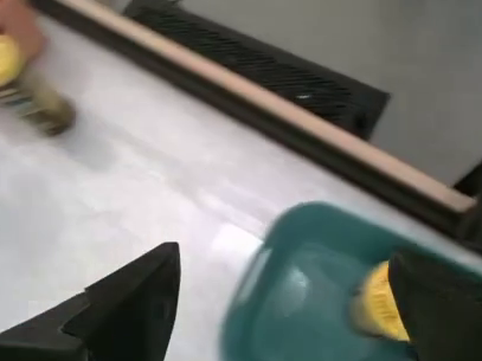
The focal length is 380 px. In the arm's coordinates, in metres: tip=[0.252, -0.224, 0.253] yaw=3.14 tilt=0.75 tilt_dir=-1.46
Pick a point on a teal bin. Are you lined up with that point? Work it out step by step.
Teal bin: at (306, 287)
Spot straight below the gripper: (293, 317)
Error right in the image ≈ 0.013 m
Error up in the image ≈ 0.026 m
Image right, in the arm's axes = (cos(yaw), sin(yaw)) = (cos(3.14), sin(3.14)) = (-1.000, 0.002)
Image up, in the arm's axes = (-sin(yaw), cos(yaw)) = (-0.002, -1.000)
Move = error right · image right + error up · image up = 0.013 · (-1.000, 0.002) + 0.026 · (-0.002, -1.000) = (-0.013, -0.026) m
Target = tip + move = (0.252, -0.224) + (-0.013, -0.026) = (0.239, -0.250) m
Distance to move = √((-0.013)² + (-0.026)²) = 0.029 m
Lined up (within 0.02 m)? 0.029 ≥ 0.02, so no
